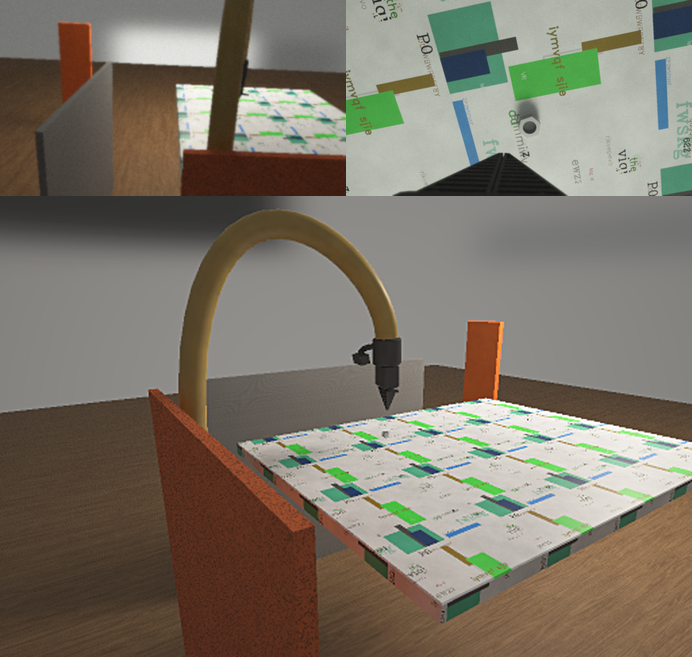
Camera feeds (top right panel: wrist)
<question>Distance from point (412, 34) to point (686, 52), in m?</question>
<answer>I'd say 0.250 meters.</answer>
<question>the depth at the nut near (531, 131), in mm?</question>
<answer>That's 200 millimeters.</answer>
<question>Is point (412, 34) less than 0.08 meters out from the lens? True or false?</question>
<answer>False.</answer>
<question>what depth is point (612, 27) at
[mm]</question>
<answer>Somewhere near 185 millimeters.</answer>
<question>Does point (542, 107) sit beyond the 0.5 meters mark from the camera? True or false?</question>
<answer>False.</answer>
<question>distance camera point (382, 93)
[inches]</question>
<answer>Looks like 7.7 inches.</answer>
